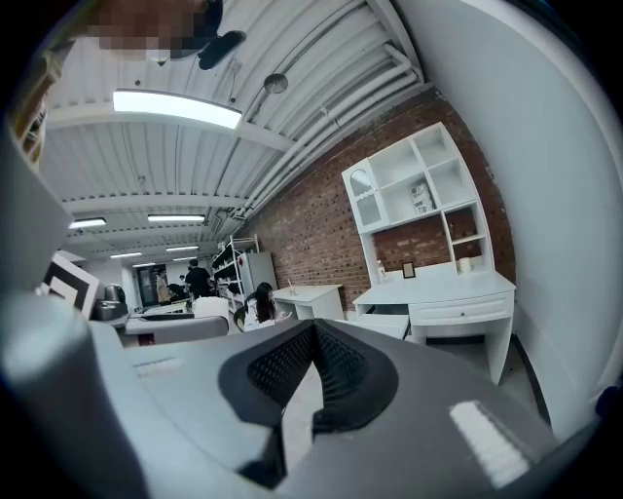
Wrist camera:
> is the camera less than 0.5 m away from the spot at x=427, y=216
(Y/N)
N
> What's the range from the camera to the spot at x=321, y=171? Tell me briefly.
The spot at x=321, y=171 is at a depth of 1.92 m.
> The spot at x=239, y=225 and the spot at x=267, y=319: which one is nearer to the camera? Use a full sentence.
Of the spot at x=267, y=319 and the spot at x=239, y=225, the one nearer the lens is the spot at x=267, y=319.
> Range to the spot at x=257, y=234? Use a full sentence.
Along the camera's viewing axis, the spot at x=257, y=234 is 3.38 m out.
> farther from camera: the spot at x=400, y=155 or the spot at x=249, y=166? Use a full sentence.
Depth comparison of the spot at x=400, y=155 and the spot at x=249, y=166: the farther is the spot at x=249, y=166.
